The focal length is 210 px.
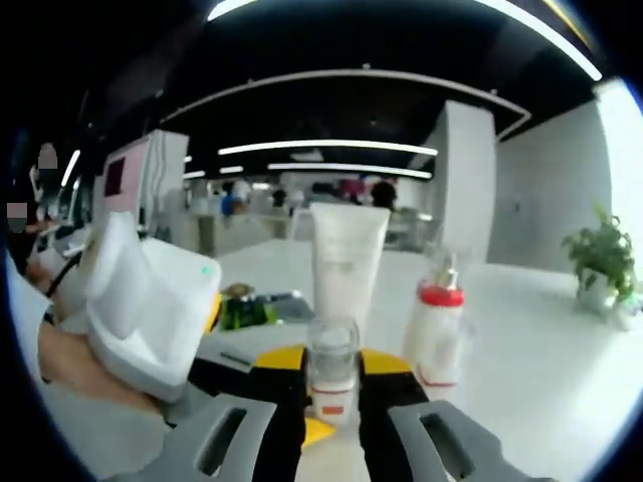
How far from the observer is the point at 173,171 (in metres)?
2.759

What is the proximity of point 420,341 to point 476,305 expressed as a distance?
1.179ft

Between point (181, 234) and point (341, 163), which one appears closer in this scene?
point (181, 234)

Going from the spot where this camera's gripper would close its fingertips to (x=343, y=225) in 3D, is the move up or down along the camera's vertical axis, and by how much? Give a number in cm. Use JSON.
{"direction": "up", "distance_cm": 7.5}

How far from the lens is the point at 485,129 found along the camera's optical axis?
1970 millimetres

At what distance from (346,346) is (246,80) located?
11.183ft

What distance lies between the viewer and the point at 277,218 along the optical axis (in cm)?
243.5

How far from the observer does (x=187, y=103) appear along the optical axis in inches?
88.58

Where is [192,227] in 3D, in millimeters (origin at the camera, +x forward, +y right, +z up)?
(2616, -2075, 357)

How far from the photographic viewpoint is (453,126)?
2.098 meters

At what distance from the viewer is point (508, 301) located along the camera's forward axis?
16.53 inches

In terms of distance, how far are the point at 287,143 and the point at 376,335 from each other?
3881 mm

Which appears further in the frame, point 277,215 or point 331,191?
point 331,191

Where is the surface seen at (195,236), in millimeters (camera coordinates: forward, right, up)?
(2642, -2027, 224)

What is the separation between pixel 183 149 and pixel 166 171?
22.12 inches

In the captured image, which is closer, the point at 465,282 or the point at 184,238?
the point at 465,282

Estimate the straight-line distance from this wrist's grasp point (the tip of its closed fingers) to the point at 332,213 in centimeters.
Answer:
9.2

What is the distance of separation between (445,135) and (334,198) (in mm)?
2099

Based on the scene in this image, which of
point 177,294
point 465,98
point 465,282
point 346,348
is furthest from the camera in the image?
point 465,98

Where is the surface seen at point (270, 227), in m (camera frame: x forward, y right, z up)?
(2.467, -0.760, 0.291)

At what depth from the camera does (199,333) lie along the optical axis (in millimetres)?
71

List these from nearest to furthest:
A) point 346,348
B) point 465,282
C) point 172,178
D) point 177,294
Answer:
point 177,294 → point 346,348 → point 465,282 → point 172,178

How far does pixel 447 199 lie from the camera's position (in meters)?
2.311

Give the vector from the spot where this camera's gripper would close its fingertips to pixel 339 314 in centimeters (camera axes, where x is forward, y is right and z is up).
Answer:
(4.0, -0.7, 0.4)

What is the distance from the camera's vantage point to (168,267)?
7.2 cm

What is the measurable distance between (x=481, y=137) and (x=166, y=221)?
474.8 centimetres

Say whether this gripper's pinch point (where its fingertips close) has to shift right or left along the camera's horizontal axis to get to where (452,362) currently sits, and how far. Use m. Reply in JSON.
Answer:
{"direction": "right", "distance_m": 0.065}
